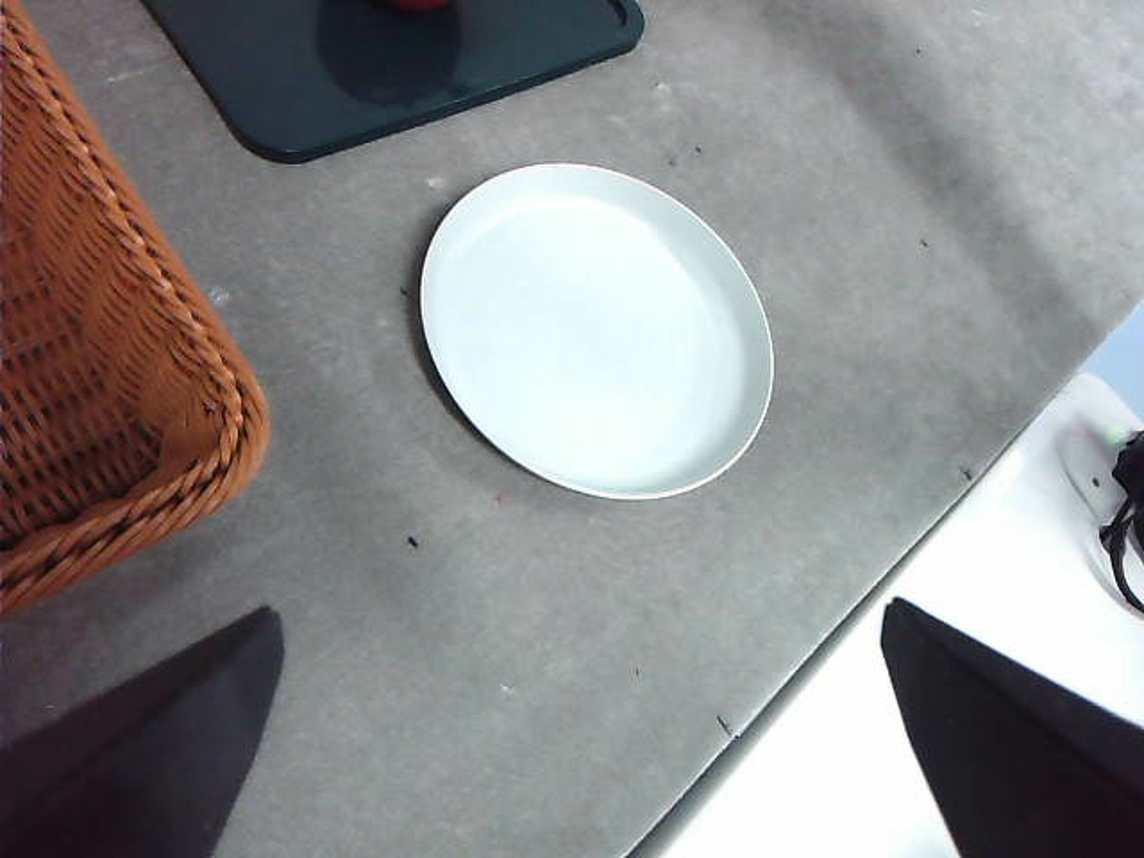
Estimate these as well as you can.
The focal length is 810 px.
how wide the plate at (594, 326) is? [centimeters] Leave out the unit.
18.9
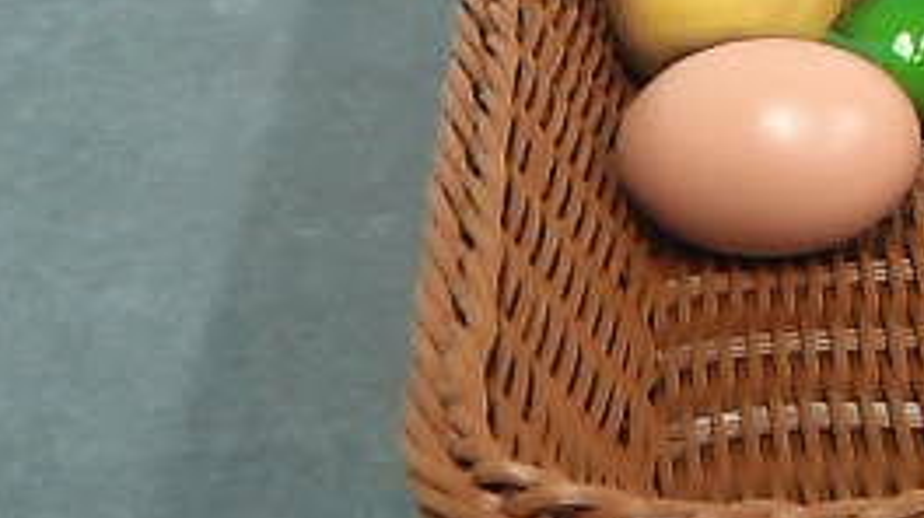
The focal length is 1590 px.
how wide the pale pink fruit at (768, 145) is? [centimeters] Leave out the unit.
5.9
